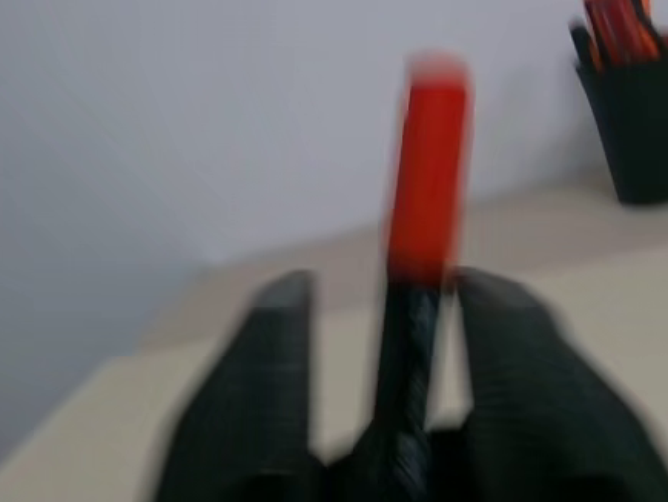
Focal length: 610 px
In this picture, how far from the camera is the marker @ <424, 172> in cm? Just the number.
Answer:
10.0
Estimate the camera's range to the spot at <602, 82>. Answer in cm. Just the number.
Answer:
45.3
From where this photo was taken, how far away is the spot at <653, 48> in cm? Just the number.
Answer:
43.5
